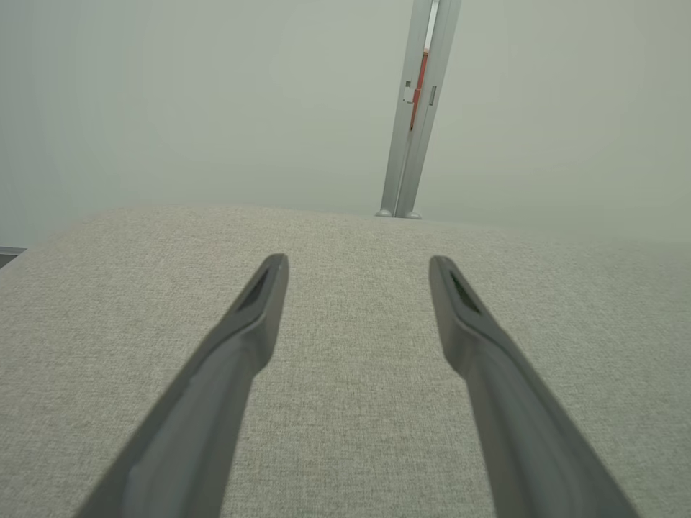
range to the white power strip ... Not in the image
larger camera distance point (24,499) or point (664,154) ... Point (664,154)
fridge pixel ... Not found
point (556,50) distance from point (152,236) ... 72.8 cm
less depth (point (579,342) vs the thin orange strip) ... Point (579,342)
